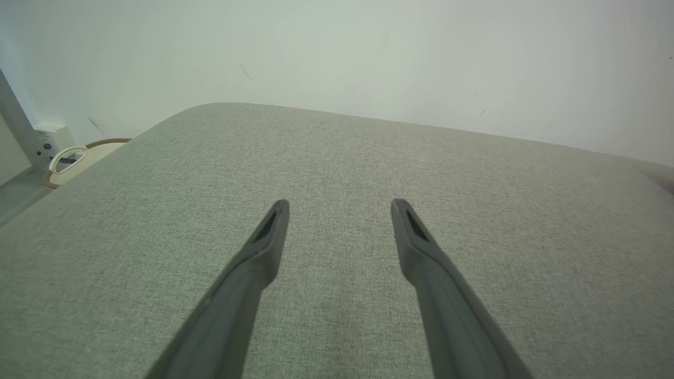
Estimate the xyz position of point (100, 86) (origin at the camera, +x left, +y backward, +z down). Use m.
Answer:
(0.582, -0.593, -0.291)

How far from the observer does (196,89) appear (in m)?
0.594

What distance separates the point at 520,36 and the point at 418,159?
0.449 meters

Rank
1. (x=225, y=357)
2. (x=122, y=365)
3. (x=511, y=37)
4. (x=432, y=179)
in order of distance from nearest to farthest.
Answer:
(x=225, y=357) < (x=122, y=365) < (x=432, y=179) < (x=511, y=37)

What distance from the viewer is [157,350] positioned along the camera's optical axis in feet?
0.453

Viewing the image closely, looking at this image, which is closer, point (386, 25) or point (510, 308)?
point (510, 308)

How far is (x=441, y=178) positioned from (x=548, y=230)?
110mm

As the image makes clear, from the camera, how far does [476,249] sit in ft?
0.677

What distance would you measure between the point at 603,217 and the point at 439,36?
0.453 meters

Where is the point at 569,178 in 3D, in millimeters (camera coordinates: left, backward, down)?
(-301, -313, -32)

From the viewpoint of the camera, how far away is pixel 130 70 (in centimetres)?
56.9

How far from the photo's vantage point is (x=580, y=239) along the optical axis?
0.740 feet

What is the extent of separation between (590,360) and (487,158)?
0.244 m

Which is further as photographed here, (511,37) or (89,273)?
(511,37)

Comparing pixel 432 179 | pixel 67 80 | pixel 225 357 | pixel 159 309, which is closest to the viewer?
pixel 225 357

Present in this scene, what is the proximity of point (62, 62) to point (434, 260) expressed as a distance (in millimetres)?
924

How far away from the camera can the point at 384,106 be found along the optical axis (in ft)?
1.975

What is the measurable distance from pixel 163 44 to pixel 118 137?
303mm

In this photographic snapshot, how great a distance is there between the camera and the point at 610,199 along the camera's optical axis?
28.2cm

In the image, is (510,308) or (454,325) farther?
(510,308)

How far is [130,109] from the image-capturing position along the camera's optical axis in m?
0.622

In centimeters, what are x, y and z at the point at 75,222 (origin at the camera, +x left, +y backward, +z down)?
(21.4, -19.8, 1.6)

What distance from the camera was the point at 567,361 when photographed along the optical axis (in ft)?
0.493
